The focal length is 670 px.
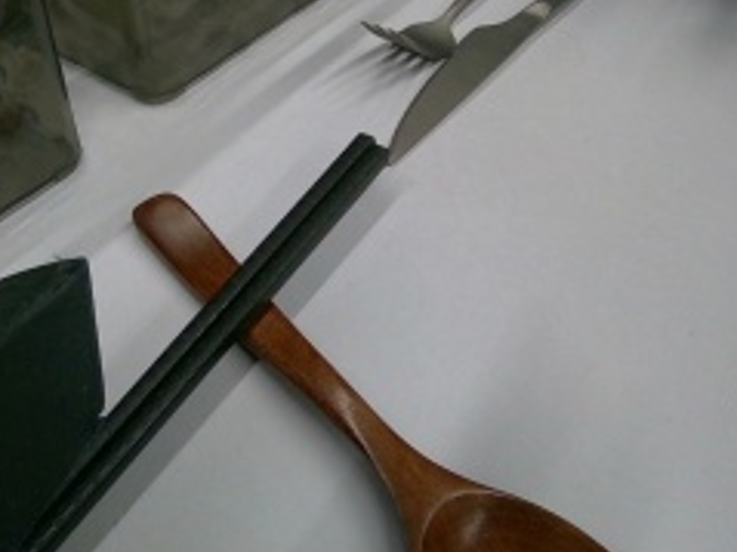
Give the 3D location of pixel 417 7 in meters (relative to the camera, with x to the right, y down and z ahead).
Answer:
(0.022, -0.121, 0.295)

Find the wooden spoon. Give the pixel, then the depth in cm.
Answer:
[359, 424], 15.7 cm

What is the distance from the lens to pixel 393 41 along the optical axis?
0.27 meters

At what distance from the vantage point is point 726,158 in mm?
248

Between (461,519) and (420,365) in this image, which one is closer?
(461,519)

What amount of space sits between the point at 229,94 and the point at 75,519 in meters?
0.15

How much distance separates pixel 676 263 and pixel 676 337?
0.03m

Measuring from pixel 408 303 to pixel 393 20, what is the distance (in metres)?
0.15

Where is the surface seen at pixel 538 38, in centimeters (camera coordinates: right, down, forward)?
(7.4, -10.4, 28.8)

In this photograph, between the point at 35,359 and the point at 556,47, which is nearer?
the point at 35,359

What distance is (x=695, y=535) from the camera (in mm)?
160

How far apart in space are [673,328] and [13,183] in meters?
0.20

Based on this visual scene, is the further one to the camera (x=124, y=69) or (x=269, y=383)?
(x=124, y=69)

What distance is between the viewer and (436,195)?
0.725ft

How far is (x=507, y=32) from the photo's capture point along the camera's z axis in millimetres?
284

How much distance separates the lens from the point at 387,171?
0.23 m

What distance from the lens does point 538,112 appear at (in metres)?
0.26

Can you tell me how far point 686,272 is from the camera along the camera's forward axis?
21.1cm
